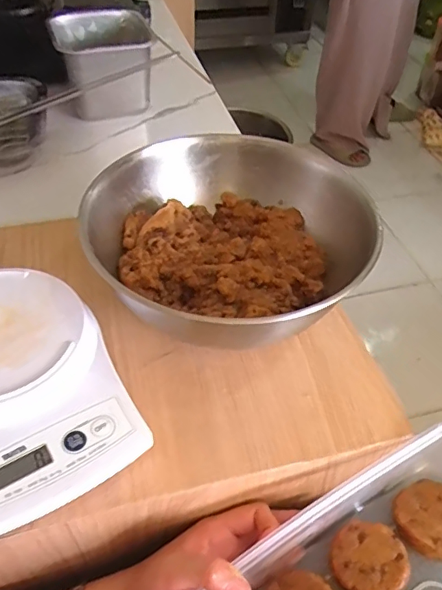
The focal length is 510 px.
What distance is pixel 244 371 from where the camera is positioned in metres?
0.386

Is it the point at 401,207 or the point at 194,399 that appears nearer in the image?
the point at 194,399

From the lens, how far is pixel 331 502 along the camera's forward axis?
0.338 metres

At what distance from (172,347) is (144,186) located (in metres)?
0.145

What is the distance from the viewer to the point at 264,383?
382 millimetres

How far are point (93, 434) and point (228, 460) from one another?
92mm

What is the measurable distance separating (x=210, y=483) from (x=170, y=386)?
0.081 meters

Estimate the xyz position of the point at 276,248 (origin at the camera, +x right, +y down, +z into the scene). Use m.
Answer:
(0.047, -0.039, 0.428)

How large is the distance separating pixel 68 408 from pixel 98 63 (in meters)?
0.402

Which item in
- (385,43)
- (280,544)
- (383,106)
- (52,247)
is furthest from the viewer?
(383,106)

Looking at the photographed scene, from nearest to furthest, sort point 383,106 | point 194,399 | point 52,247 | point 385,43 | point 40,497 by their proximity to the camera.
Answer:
point 40,497
point 194,399
point 52,247
point 385,43
point 383,106

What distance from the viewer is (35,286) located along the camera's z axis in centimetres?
38.4

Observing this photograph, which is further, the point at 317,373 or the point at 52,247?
the point at 52,247

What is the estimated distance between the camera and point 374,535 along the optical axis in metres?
0.359

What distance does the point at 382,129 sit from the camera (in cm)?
186.0

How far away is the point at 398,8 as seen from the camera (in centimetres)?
143.0

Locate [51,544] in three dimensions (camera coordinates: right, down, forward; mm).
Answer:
(-111, 163, 325)

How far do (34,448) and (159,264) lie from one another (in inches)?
6.48

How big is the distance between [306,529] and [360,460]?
6.2 cm

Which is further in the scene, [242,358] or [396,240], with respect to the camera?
[396,240]

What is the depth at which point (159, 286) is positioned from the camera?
0.401 metres

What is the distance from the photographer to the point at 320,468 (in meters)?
0.353

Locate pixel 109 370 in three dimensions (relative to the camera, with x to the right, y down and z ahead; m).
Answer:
(-0.079, 0.053, 0.355)
